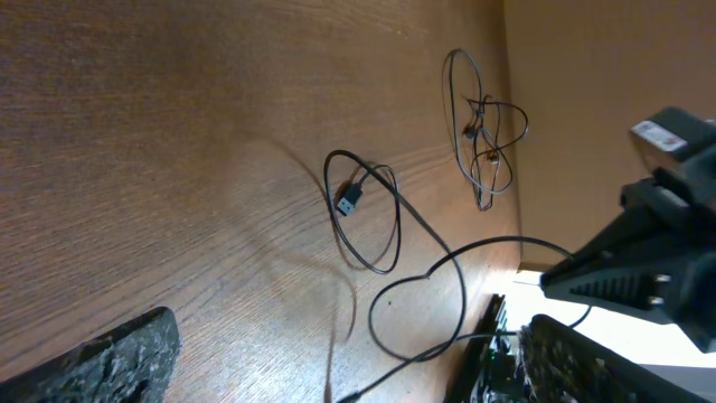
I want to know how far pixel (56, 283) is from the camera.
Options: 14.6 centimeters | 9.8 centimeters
14.6 centimeters
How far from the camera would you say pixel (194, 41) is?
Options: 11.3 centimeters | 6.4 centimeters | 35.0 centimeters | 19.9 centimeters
19.9 centimeters
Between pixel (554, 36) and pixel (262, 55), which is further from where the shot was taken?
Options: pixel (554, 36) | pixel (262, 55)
pixel (554, 36)
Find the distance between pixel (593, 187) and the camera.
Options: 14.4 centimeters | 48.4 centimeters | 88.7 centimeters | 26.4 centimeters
88.7 centimeters
